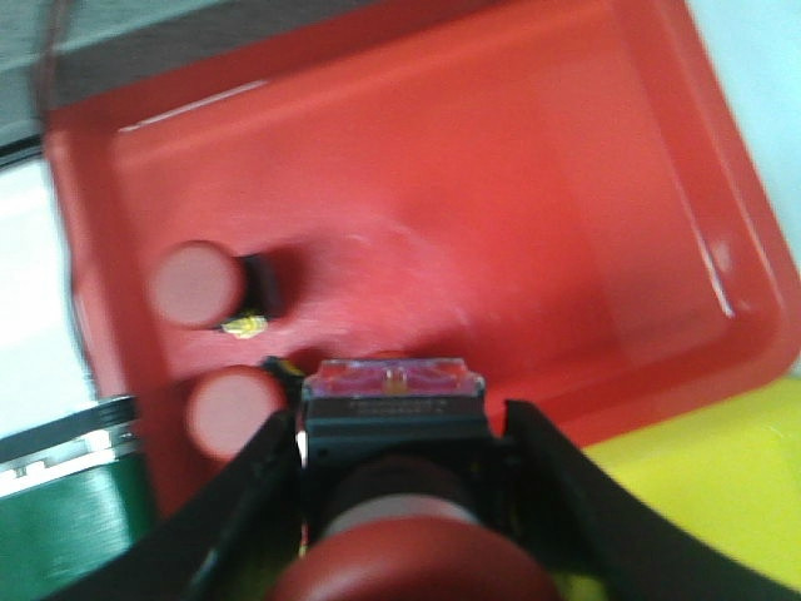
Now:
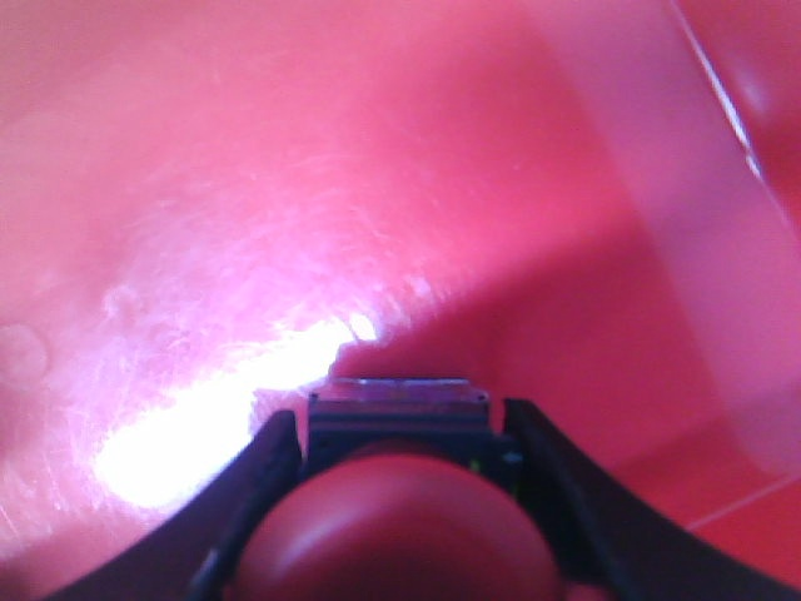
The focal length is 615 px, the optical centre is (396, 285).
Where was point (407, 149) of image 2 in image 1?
[549, 193]
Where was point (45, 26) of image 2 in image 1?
[403, 118]
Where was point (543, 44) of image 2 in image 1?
[612, 162]
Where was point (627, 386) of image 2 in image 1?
[629, 305]
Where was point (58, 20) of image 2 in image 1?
[409, 117]
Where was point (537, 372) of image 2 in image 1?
[591, 294]
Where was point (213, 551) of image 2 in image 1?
on the gripper
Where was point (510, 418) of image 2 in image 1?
on the gripper
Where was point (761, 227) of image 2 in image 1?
[691, 248]
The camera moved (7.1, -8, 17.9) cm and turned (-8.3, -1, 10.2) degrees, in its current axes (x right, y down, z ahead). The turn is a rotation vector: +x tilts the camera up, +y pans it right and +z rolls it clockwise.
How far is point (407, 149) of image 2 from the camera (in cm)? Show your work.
Match in image 1: (549, 193)
Lens distortion: small
With the camera's turn undone = (549, 193) rotated by (8.3, 1, -10.2) degrees = (539, 71)
Parallax in x = 539 - 407 = 132 px
Pixels from centre = 539 - 396 = 143 px
Depth = (focal length * move right - pixels from centre * move ahead) / parallax = (615 * 7.1 - 143 * 17.9) / 132 = (4366.5 - 2559.7) / 132 = 1806.8 / 132 = 13.7 cm
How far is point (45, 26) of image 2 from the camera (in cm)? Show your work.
Match in image 1: (403, 118)
Lens distortion: small
With the camera's turn undone = (403, 118) rotated by (8.3, 1, -10.2) degrees = (375, 19)
Parallax in x = 375 - 45 = 330 px
Pixels from centre = 375 - 396 = -21 px
Depth = (focal length * move right - pixels from centre * move ahead) / parallax = (615 * 7.1 - (-21) * 17.9) / 330 = (4366.5 - (-375.9)) / 330 = 4742.4 / 330 = 14.4 cm
